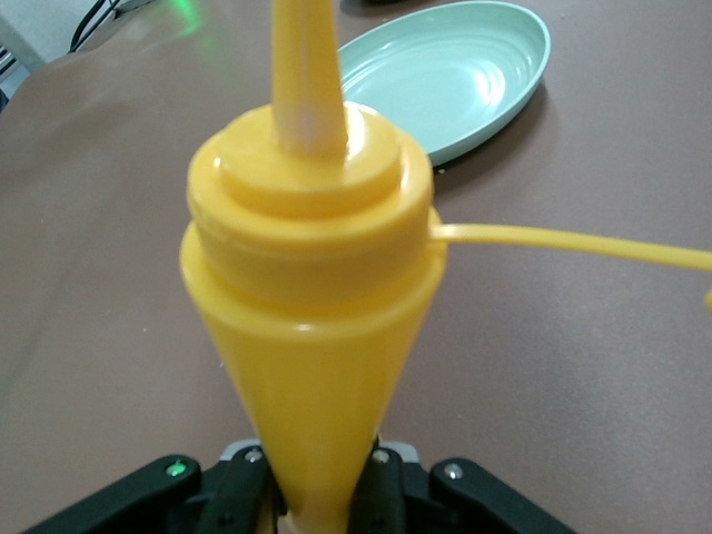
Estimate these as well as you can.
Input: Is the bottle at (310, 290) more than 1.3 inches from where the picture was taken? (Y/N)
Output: Y.
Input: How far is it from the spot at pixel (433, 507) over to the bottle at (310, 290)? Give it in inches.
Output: Approx. 2.6 inches.
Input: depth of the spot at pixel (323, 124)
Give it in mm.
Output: Approx. 75 millimeters.
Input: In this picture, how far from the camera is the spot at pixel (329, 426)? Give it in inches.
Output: Approx. 3.9 inches.
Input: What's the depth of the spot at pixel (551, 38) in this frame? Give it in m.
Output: Approx. 0.322 meters.
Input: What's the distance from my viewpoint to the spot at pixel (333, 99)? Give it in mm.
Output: Approx. 73 millimeters.
